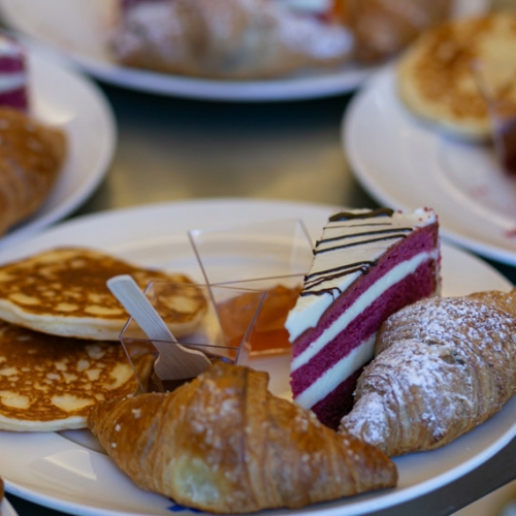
the blurred croissant at (233, 445) overall length: 11 centimeters
the honey in cup at (264, 321) width (real): 3 centimeters
the honey in cup at (264, 321) distance from viewpoint: 55 centimeters
